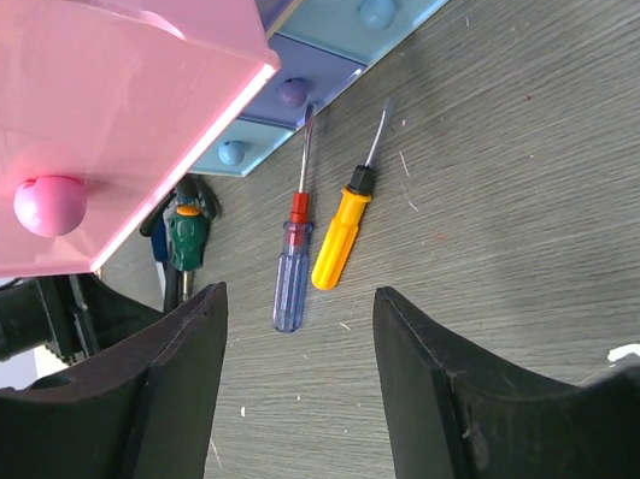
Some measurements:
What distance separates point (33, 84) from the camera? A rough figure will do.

10 cm.

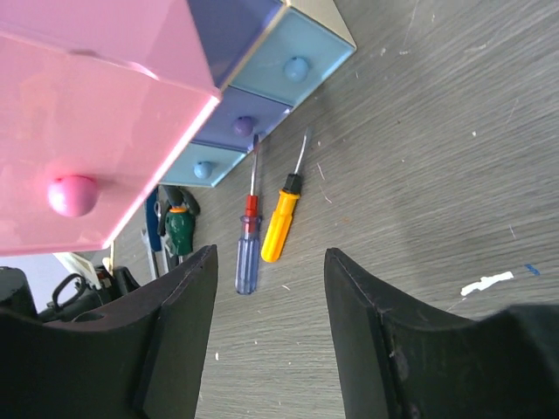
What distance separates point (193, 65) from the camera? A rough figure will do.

13 cm.

